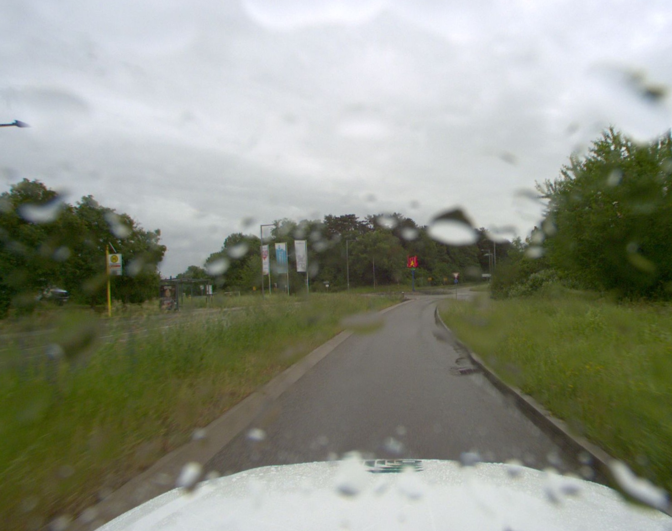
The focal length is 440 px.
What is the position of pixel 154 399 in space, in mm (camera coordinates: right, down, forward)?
(-2036, 1524, 5214)

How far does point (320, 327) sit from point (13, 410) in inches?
402

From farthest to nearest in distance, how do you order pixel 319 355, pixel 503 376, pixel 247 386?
1. pixel 319 355
2. pixel 503 376
3. pixel 247 386

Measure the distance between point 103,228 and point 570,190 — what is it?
991 inches

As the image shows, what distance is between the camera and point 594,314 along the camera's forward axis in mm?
9987

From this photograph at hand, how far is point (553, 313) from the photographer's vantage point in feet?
39.0

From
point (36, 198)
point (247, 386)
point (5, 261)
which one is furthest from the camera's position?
point (36, 198)

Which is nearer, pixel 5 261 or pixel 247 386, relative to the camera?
pixel 247 386

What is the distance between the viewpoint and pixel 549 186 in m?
18.4

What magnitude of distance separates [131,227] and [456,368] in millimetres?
27033

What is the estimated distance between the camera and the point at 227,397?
5854mm

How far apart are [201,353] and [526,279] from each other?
98.6 feet

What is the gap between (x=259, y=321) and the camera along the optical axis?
10852 millimetres

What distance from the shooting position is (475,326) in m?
12.1

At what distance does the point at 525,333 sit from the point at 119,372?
7007 mm

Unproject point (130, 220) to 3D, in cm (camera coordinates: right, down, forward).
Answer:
(-1266, -268, 2947)

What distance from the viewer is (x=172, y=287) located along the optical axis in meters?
33.6

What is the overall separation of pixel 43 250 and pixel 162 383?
780 inches

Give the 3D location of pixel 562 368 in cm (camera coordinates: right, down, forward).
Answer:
(328, 147, 602)

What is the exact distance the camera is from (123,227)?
2936 centimetres

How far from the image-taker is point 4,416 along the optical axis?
4006mm

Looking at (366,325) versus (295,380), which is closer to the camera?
(295,380)

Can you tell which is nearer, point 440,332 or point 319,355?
point 319,355
